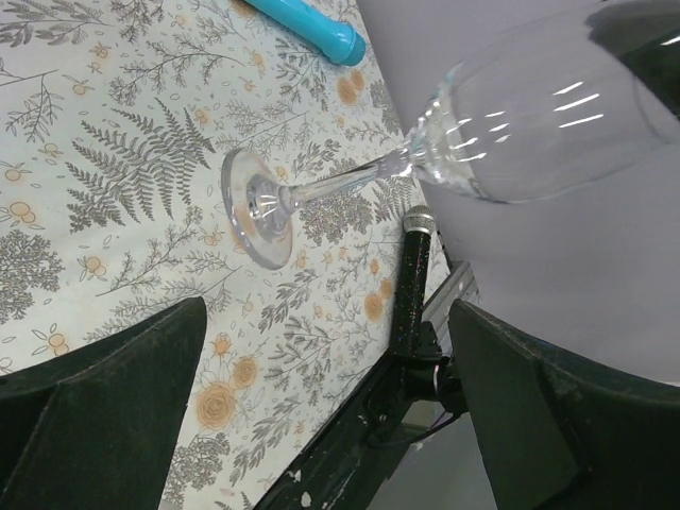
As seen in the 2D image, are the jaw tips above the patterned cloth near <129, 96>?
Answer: Nope.
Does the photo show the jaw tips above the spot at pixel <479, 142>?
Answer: Nope.
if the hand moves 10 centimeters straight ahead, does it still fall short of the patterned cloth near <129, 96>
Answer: yep
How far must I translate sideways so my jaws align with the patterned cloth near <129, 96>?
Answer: The TCP must translate sideways to align with the patterned cloth near <129, 96>, by 17.6 centimeters left.
